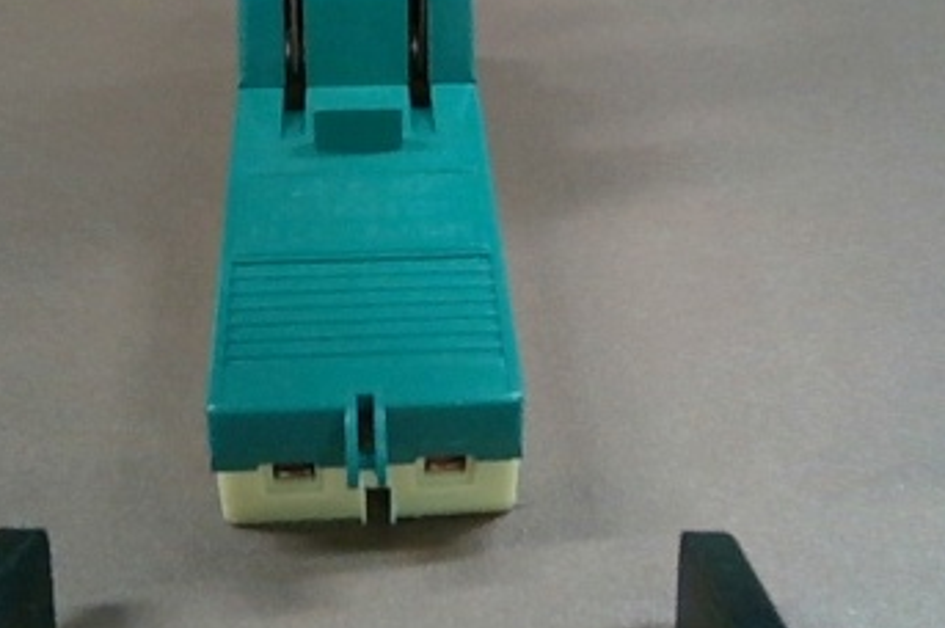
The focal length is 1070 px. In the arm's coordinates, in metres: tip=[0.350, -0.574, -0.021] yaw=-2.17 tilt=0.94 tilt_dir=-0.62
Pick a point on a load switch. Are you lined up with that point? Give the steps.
Load switch: pixel (367, 287)
Where the gripper would land if lowered vertically: (365, 591)
Gap right in the picture ≈ 0.000 m
Gap up in the picture ≈ 0.024 m
Picture right, in the arm's axes = (cos(yaw), sin(yaw)) = (cos(-2.17), sin(-2.17)) = (-0.564, -0.826)
Picture up, in the arm's axes = (-sin(yaw), cos(yaw)) = (0.826, -0.564)
Move = gap right * picture right + gap up * picture up = 0.000 * (-0.564, -0.826) + 0.024 * (0.826, -0.564) = (0.020, -0.014) m
Goal = tip + move = (0.350, -0.574) + (0.020, -0.014) = (0.370, -0.588) m
Distance to move = sqrt(0.020^2 + (-0.014)^2) = 0.024 m
Lined up (within 0.02 m)? 0.024 >= 0.02, so no
